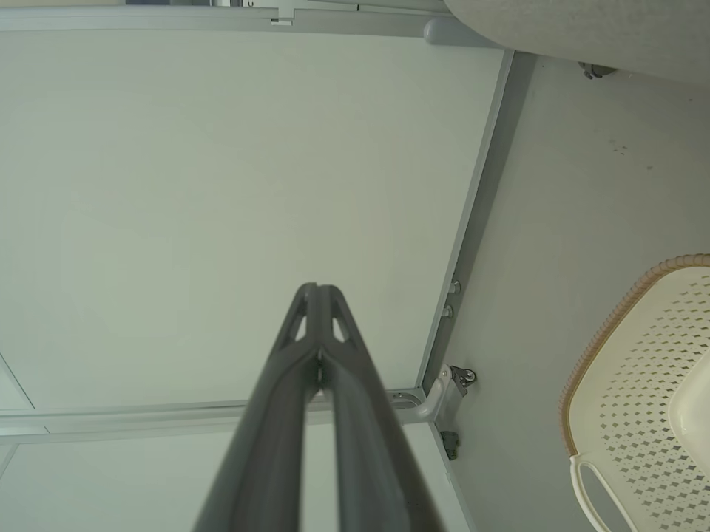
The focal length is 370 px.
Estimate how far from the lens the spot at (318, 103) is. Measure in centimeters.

It's roughly 67.6 centimeters from the lens.

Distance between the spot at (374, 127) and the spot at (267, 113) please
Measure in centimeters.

About 21.0 centimeters apart.

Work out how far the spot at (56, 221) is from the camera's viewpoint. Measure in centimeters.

68.0 centimeters.

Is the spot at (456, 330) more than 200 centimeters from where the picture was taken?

No.

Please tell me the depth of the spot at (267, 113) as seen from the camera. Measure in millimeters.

Maybe 666 millimeters.

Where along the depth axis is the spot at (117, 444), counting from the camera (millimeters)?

Estimated at 902 millimeters.

